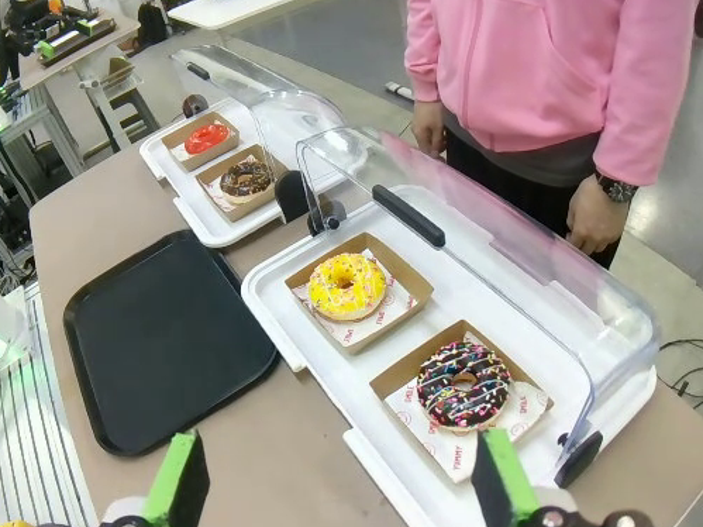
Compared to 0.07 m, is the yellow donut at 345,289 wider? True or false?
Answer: true
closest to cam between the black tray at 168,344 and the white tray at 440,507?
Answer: the white tray
